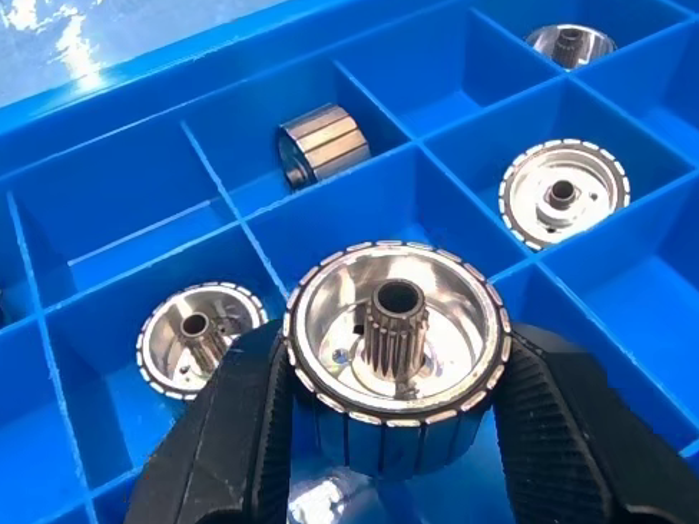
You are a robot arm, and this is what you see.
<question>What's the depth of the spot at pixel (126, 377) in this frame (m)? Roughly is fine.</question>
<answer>0.15</answer>
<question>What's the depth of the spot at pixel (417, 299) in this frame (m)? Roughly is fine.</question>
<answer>0.08</answer>
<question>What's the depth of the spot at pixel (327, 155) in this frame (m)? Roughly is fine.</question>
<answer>0.16</answer>
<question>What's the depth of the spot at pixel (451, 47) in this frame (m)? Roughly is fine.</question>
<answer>0.20</answer>
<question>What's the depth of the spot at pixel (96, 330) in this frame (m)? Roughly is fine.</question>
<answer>0.14</answer>
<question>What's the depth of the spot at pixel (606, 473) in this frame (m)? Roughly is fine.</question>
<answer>0.06</answer>
